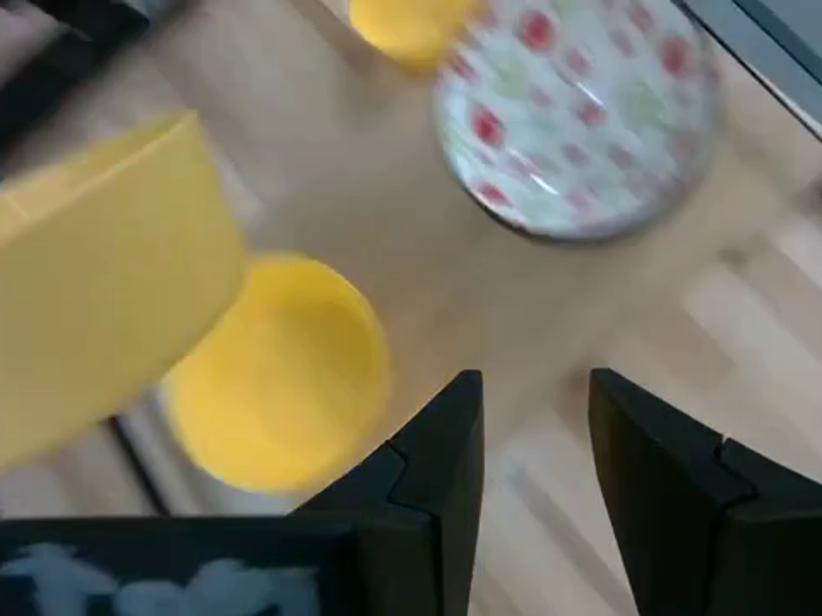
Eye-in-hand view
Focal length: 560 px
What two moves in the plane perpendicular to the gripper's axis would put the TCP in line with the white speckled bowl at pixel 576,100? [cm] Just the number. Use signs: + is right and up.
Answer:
[3, 5]
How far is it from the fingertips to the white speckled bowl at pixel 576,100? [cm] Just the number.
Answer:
22
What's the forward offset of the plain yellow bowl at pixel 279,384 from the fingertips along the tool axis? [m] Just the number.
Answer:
0.18
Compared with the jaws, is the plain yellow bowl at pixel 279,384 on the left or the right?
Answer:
left
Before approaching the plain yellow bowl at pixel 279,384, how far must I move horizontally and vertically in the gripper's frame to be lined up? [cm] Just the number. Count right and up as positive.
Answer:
[-13, -9]
